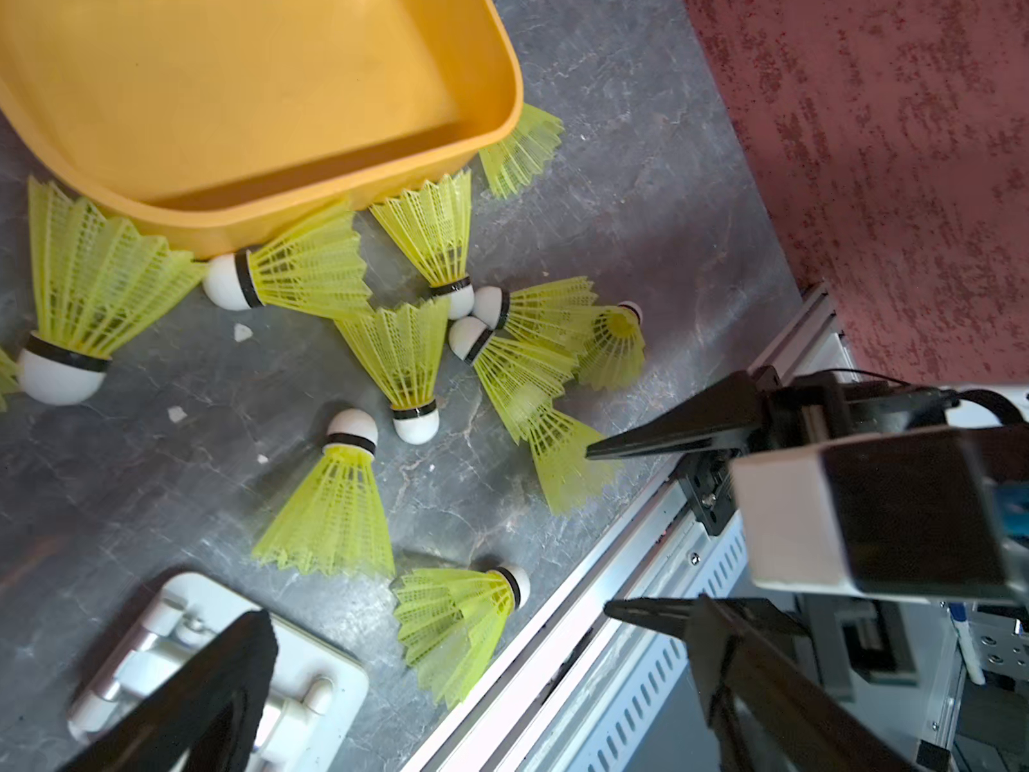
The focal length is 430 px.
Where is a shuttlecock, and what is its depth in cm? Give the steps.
Position in the image: (112, 277)
Edge pixels: (31, 395), (121, 217)
Apparent size = √((121 − 31)² + (395 − 217)²) = 199 px
Real size ≈ 7.7 cm
Distance from the camera = focal length × real size ÷ apparent size = 430 × 7.7 ÷ 199 = 16.6 cm
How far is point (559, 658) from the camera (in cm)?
30.0
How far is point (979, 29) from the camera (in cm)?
41.5
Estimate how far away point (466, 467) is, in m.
0.285
